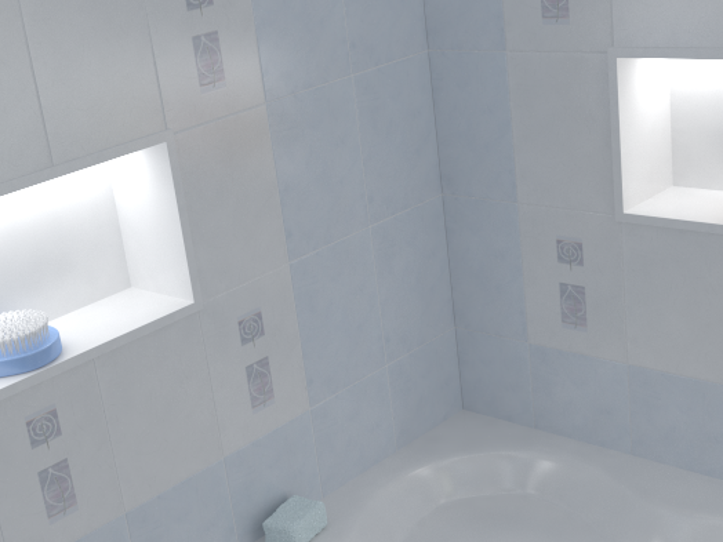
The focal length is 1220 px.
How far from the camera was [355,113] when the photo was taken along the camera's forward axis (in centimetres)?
259

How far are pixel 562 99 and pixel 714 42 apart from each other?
0.35 metres

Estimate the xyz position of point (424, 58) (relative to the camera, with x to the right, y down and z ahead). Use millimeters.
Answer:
(137, -470, 2736)

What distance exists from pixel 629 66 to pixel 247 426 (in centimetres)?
105

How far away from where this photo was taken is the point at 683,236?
246 cm

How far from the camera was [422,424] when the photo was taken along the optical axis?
292 centimetres

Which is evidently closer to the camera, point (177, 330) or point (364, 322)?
point (177, 330)

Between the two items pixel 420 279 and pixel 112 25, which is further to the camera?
pixel 420 279

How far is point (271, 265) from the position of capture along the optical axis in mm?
2472

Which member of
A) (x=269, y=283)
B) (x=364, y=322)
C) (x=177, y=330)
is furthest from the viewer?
(x=364, y=322)

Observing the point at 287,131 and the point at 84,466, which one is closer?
the point at 84,466

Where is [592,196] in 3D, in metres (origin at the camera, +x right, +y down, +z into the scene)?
(0.48, -0.15, 2.58)

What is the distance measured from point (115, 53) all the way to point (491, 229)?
1025 mm

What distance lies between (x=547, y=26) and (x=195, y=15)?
0.73m

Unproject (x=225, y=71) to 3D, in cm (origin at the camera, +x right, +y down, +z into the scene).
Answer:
(-26, -38, 231)

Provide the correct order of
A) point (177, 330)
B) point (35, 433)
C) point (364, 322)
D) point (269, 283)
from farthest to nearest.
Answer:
point (364, 322)
point (269, 283)
point (177, 330)
point (35, 433)

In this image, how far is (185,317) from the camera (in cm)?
232

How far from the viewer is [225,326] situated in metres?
2.40

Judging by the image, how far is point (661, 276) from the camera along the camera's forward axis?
2.53m

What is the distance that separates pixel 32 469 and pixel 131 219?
1.77ft

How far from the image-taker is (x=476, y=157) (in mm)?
2748

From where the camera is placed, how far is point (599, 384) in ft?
8.93

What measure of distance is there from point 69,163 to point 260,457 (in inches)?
30.9
